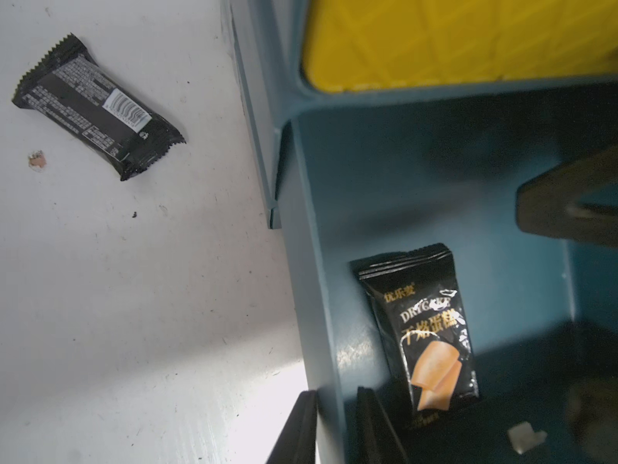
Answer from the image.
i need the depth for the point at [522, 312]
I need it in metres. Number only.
0.168
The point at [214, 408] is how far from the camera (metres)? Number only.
0.176
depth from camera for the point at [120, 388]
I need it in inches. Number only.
6.5
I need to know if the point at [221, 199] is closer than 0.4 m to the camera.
yes
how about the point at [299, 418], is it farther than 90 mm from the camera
no
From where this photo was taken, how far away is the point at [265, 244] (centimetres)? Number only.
19.7
